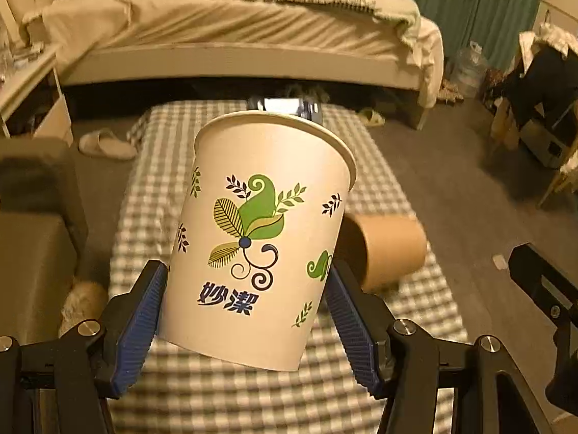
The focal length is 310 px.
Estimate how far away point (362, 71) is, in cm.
132.3
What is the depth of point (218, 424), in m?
0.218
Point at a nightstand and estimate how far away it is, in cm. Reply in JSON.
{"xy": [28, 82], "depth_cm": 83.7}
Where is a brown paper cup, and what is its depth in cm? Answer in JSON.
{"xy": [383, 248], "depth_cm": 27.4}
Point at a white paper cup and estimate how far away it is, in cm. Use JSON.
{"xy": [252, 255], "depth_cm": 9.4}
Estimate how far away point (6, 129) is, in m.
0.755
